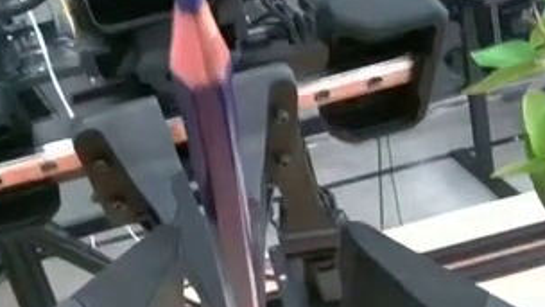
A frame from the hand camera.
1. Please report the distance between the lens and the surface at (371, 306).
Maybe 9.1 centimeters.
2. I'd like the distance from the camera to the surface at (454, 117).
Its depth is about 384.2 centimeters.
3. the surface at (458, 121) vs the surface at (511, 56), which is further away
The surface at (458, 121) is further.
4. The surface at (526, 221) — depth?
Estimated at 88.5 centimeters.
5. Guess how far the surface at (479, 115) is from the lens.
Maybe 292.3 centimeters.
6. Please determine how far apart the surface at (458, 121) and the surface at (371, 306) are.
It's about 388.0 centimeters.
7. Can you estimate how far the surface at (479, 304) is from the surface at (479, 115)?
Estimated: 301.3 centimeters.
